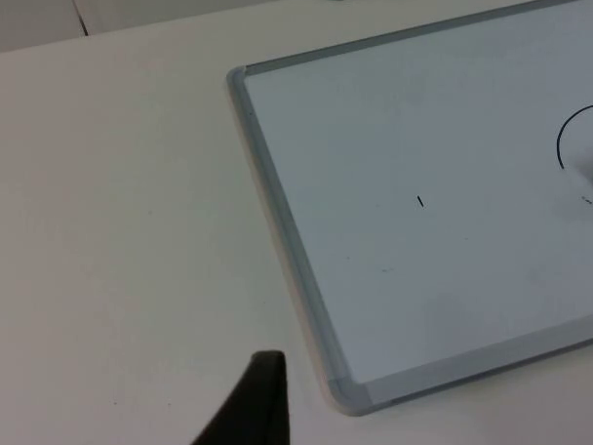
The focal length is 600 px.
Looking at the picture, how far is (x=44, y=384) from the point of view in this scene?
0.419 metres

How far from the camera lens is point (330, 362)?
0.414m

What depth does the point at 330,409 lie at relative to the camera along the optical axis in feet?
1.293

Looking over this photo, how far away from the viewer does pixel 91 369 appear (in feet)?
1.393

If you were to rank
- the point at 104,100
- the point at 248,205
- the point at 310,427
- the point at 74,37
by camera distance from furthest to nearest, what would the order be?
the point at 74,37 > the point at 104,100 > the point at 248,205 > the point at 310,427

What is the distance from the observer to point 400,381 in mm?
402

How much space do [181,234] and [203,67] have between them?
0.233 m

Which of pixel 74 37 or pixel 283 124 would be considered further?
pixel 74 37

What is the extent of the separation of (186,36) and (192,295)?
35.8 cm

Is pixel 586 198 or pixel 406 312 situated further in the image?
pixel 586 198

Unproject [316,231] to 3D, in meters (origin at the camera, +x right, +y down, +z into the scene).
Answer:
(0.016, 0.008, 0.490)

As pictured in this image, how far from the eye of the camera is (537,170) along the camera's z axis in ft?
1.694

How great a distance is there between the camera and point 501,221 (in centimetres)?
48.4

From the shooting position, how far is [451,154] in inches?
21.08

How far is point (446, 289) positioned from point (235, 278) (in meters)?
0.161

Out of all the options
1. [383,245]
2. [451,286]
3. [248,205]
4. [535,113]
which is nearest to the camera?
[451,286]

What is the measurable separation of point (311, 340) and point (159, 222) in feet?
0.571

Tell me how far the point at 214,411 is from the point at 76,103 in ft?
1.231

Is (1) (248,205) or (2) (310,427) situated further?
(1) (248,205)

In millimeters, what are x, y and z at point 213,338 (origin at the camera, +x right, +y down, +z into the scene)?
(-60, 84, 434)

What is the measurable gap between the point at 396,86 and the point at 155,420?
0.389 meters

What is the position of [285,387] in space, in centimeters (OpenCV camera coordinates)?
(-0.2, 2.9, 10.6)

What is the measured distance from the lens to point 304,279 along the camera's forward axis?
46.1 cm
